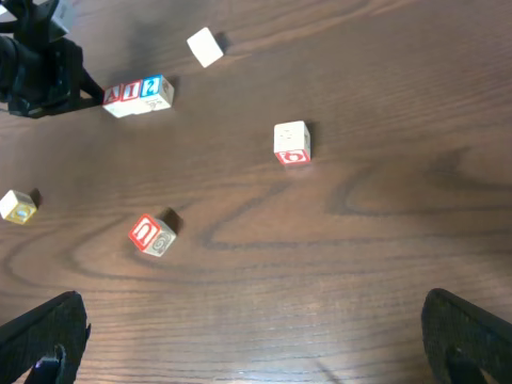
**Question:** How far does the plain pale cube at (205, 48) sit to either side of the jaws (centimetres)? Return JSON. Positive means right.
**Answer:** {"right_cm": -5.7}

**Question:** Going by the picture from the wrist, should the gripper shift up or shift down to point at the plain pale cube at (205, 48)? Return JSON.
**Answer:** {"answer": "up"}

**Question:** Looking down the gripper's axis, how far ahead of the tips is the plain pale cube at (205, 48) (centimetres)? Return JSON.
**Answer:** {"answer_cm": 39.3}

